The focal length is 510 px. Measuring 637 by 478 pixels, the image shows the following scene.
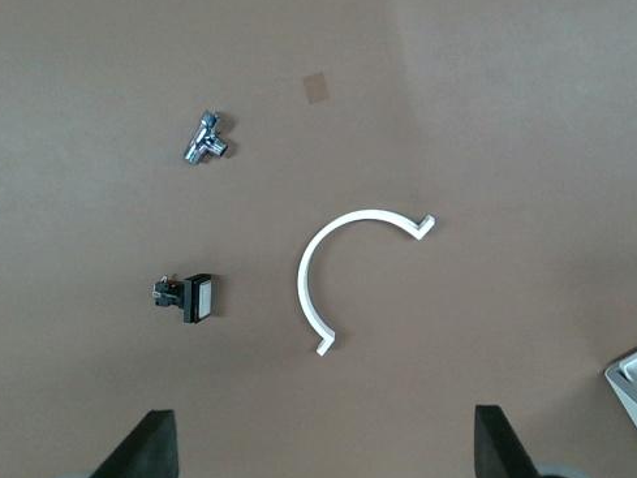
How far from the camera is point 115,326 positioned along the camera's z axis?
2.041ft

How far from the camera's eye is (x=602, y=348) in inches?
22.08

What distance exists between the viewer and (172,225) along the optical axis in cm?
59.6

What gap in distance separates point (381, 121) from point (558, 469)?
1.518ft

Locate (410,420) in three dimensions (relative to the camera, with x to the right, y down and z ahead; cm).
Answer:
(11.1, 21.6, 60.0)

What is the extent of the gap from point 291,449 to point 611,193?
1.575ft

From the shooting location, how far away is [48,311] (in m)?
0.63

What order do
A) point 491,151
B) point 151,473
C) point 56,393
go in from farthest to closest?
1. point 56,393
2. point 491,151
3. point 151,473

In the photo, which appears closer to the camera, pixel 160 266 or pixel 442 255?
pixel 442 255

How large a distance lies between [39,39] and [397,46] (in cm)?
39.9

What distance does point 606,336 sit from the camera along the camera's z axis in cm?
55.8

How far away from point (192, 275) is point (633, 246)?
507 millimetres

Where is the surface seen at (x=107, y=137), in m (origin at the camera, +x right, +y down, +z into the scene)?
(-0.238, -0.116, 0.589)

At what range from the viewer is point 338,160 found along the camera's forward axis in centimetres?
56.4

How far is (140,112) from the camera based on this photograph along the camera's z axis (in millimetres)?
581

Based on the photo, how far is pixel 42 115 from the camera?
59.4cm

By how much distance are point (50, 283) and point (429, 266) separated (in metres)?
0.45

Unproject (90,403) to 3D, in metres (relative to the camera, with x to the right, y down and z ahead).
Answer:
(-0.276, 0.200, 0.640)

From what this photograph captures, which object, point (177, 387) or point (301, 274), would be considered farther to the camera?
point (177, 387)

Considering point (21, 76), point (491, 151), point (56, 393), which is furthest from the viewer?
point (56, 393)

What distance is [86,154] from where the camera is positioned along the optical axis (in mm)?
595

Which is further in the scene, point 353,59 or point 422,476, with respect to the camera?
point 422,476

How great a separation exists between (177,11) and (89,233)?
0.896ft
